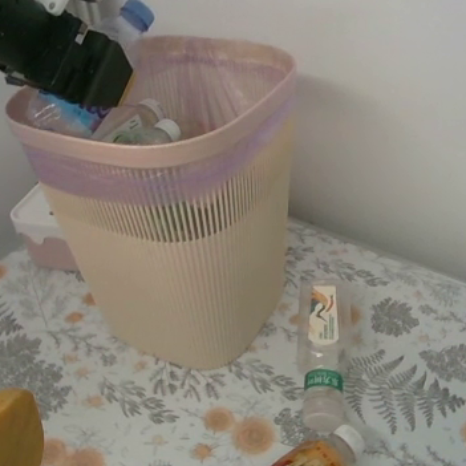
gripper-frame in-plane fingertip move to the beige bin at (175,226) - left by 6.6 cm, down by 12.7 cm
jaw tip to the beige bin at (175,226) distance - 36.1 cm
